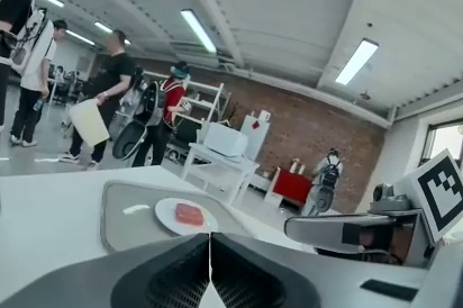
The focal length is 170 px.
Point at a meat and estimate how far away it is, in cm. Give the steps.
Position in the image: (187, 215)
Edges: (175, 211), (204, 218)
Span in the image = sqrt((204 - 175)^2 + (218 - 211)^2) = 30 px
Real span: about 6.8 cm
Distance = focal length * real span / span in the image = 170 * 6.8 / 30 = 38.5 cm
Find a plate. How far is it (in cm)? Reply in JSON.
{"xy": [164, 209], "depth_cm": 38.1}
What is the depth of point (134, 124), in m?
1.717
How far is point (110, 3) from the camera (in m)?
2.788
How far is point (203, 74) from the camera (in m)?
4.402
